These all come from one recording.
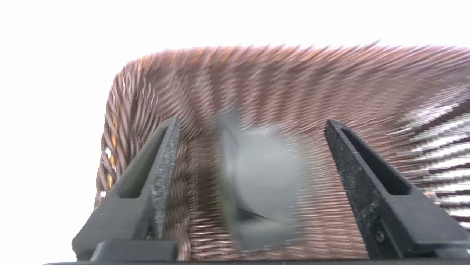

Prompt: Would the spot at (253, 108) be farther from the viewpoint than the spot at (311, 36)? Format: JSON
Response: {"result": false}

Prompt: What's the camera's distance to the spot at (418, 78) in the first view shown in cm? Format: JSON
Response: {"result_cm": 19.9}

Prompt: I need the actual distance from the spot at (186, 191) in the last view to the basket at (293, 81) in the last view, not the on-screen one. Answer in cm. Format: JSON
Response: {"result_cm": 14.2}

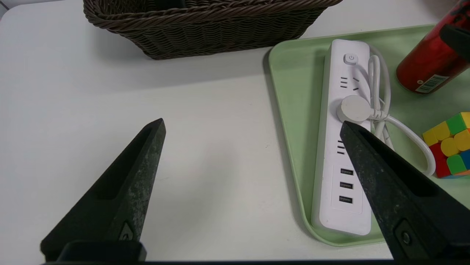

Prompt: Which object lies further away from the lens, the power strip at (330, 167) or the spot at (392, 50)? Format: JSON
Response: {"result": "spot at (392, 50)"}

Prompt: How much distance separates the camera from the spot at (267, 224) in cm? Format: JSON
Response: {"result_cm": 25.2}

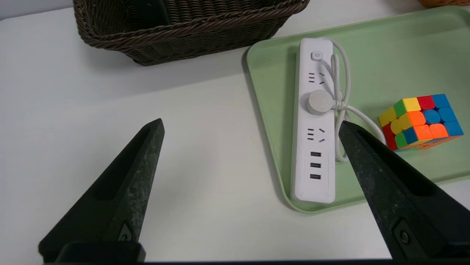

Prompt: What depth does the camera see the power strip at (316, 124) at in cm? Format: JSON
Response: {"result_cm": 30.7}

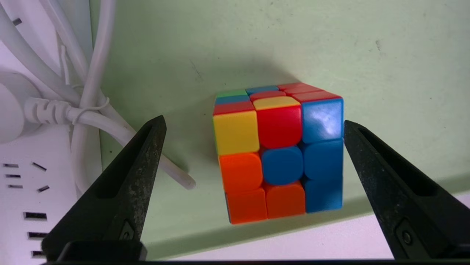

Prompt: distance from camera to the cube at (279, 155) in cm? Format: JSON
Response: {"result_cm": 10.3}

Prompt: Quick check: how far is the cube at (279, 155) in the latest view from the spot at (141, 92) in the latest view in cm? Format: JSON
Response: {"result_cm": 9.5}

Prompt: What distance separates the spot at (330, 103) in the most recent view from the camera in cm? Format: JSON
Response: {"result_cm": 9.7}

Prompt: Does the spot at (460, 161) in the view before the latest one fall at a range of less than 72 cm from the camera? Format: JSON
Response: {"result": true}

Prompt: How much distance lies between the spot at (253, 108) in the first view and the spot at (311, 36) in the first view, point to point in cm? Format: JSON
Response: {"result_cm": 18.0}

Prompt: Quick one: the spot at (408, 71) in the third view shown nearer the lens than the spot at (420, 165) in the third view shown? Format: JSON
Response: {"result": false}

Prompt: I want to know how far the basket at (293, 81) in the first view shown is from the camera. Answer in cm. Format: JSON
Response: {"result_cm": 19.6}

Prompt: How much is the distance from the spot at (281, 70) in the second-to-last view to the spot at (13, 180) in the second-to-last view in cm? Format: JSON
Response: {"result_cm": 42.0}

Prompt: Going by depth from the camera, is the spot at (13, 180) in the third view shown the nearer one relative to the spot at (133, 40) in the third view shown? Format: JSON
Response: {"result": false}

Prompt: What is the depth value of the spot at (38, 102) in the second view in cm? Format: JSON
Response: {"result_cm": 32.9}

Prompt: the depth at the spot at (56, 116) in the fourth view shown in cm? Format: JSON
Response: {"result_cm": 10.4}

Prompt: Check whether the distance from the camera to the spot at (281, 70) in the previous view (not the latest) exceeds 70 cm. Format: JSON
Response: {"result": false}

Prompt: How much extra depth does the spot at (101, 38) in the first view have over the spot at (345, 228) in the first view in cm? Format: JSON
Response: {"result_cm": 7.8}

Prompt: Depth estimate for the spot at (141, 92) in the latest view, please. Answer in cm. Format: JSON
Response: {"result_cm": 14.6}

